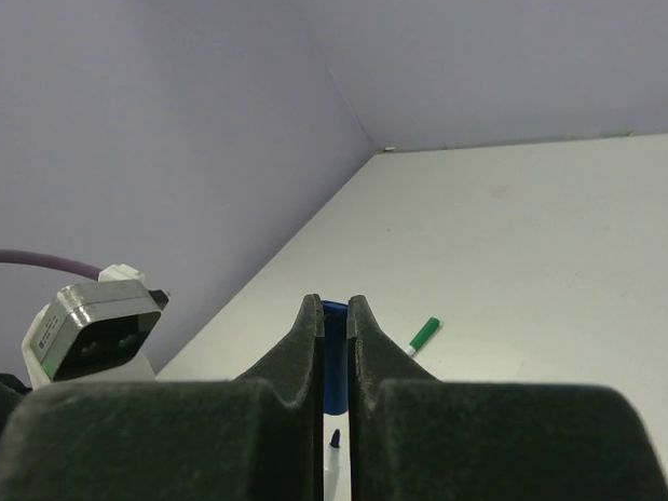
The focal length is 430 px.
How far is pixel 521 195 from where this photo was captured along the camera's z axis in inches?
22.28

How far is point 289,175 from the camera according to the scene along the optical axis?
864 millimetres

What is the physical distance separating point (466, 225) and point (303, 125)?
1.428 ft

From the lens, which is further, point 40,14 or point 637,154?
point 40,14

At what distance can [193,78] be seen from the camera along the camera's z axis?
2.400ft

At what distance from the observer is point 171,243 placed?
74.7cm

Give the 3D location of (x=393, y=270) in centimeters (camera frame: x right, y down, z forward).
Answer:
(8.3, 2.8, 59.1)

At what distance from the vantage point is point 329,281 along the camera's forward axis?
25.91 inches

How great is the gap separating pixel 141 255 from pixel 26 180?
0.635ft

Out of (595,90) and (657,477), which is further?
(595,90)

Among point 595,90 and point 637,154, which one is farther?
point 595,90

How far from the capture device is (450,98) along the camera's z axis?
74.1 cm

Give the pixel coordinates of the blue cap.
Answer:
(334, 356)

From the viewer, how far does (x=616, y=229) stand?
437 mm

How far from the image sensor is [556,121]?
63.3 cm

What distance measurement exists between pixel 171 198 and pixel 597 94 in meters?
0.672

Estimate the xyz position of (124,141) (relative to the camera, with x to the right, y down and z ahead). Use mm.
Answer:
(-336, -174, 684)

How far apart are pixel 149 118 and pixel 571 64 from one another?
0.638 meters
